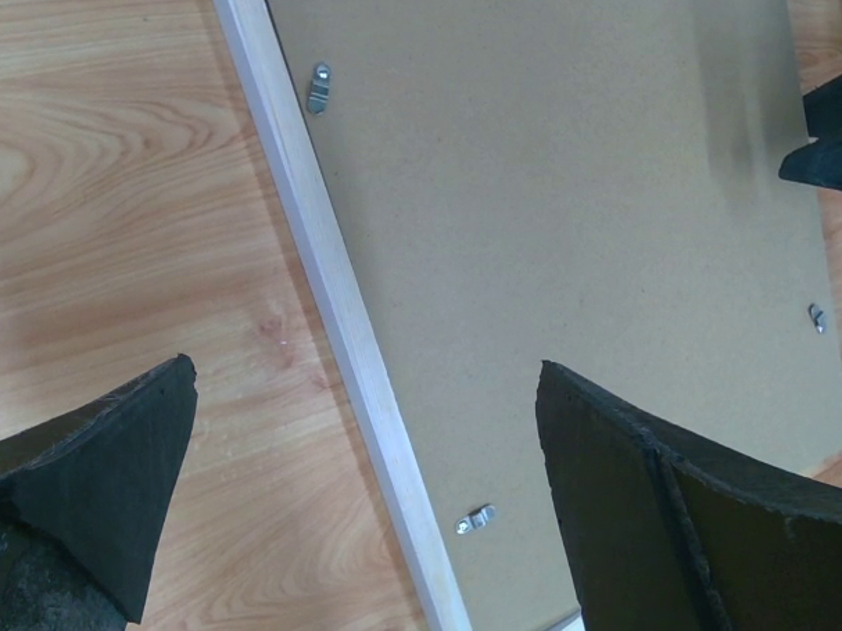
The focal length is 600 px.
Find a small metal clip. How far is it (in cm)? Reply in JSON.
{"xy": [319, 89], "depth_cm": 27.0}
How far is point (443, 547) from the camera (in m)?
0.302
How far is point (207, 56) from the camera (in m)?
0.256
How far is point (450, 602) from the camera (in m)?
0.304
